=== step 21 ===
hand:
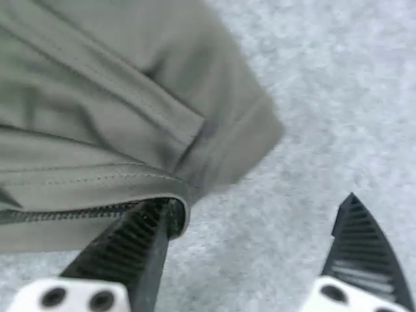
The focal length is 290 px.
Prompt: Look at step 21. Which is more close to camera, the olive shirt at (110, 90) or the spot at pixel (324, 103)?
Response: The olive shirt at (110, 90), by the look of it.

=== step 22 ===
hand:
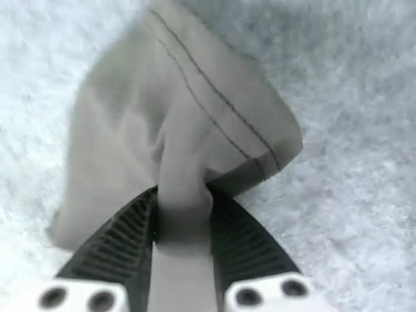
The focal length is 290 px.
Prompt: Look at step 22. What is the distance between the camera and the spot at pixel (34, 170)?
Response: 25.4 centimetres.

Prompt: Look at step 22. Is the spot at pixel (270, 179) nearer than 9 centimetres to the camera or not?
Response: No.

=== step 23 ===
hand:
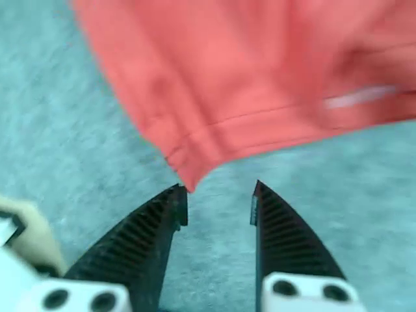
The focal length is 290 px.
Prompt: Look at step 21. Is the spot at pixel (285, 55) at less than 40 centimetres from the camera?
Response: Yes.

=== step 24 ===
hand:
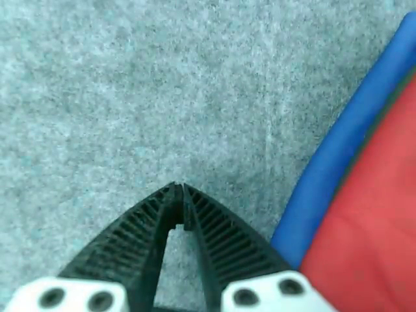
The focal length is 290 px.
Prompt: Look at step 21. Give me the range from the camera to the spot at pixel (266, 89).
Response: 18.9 centimetres or so.

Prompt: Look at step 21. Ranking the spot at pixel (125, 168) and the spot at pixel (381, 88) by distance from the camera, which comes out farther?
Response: Farther: the spot at pixel (381, 88)

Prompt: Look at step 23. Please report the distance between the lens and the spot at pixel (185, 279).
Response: About 23.5 centimetres from the camera.

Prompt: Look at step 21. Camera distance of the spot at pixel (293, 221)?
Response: 22.7 centimetres from the camera.

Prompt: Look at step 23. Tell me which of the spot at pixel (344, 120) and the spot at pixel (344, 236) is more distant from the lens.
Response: The spot at pixel (344, 236) sits farther back.

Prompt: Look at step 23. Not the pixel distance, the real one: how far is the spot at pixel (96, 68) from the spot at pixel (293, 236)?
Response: I'd say 13.1 centimetres.

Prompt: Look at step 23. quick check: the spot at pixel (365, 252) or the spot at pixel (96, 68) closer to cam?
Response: Should be the spot at pixel (96, 68).

